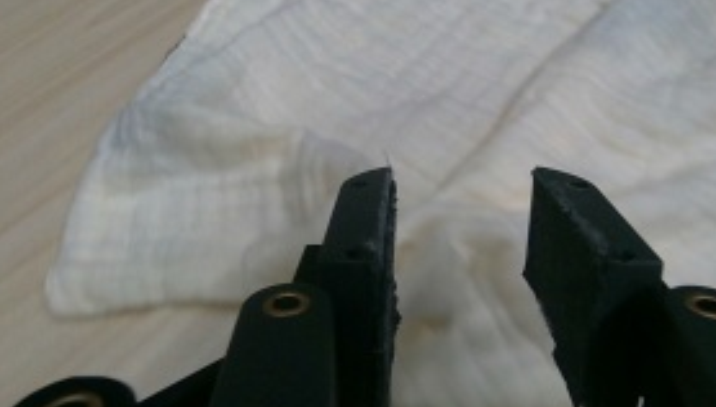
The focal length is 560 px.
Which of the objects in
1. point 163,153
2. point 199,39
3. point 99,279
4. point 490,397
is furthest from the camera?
point 199,39

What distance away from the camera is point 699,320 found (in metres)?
0.064

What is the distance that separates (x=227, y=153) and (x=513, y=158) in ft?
0.322

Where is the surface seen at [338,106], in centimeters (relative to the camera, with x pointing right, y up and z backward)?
(-0.7, 3.5, -20.3)

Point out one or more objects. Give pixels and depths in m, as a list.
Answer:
- cloth [488,27]: 0.220 m

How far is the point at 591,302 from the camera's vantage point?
0.244 feet

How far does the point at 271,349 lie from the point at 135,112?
0.541 ft

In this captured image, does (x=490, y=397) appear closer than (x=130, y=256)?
Yes

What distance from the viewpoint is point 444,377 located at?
0.156 meters

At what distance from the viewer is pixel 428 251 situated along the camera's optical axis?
0.170m

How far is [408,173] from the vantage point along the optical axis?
18.8cm

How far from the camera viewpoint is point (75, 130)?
20.3 centimetres

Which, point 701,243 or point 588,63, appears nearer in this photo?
point 701,243

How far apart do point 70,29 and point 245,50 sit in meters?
0.070

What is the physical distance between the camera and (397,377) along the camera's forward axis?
0.157 metres

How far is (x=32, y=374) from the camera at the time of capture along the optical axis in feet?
0.536

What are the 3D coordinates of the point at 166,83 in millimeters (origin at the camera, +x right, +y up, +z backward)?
(-70, 44, -211)
